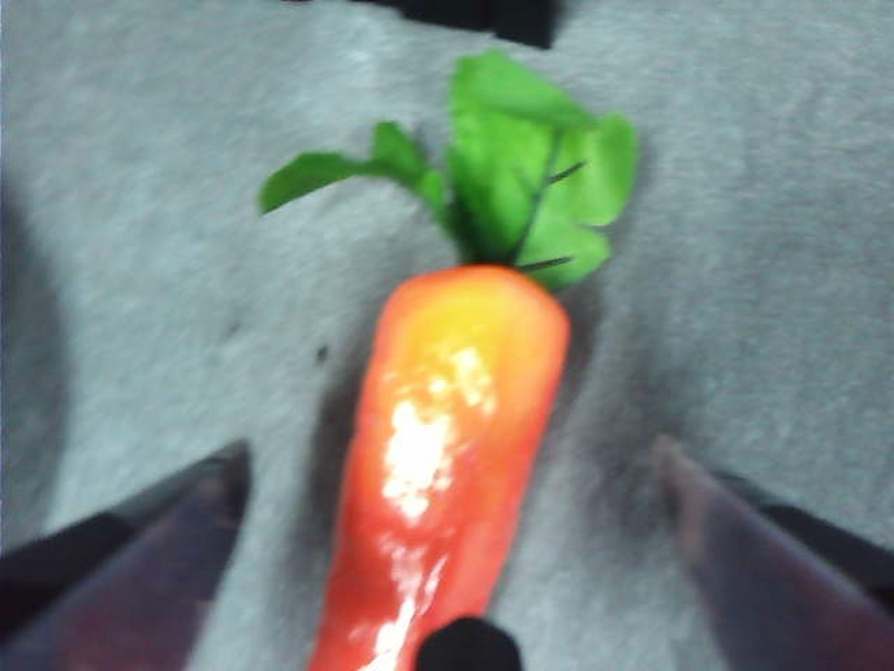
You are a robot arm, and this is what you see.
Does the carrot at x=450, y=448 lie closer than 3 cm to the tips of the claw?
yes
